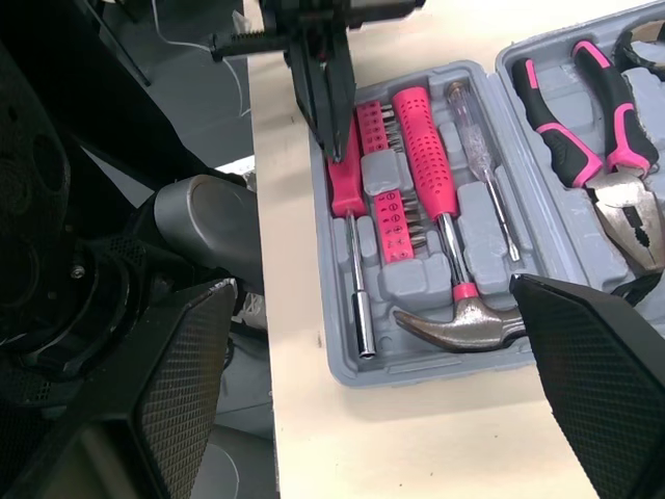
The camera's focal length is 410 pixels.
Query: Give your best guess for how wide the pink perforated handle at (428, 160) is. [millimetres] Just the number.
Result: 21
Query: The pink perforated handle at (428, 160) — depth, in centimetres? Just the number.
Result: 24.0
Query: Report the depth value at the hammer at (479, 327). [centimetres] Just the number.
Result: 19.6
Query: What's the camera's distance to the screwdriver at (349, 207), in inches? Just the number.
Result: 9.5
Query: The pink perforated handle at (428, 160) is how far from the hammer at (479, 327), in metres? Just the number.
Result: 0.101
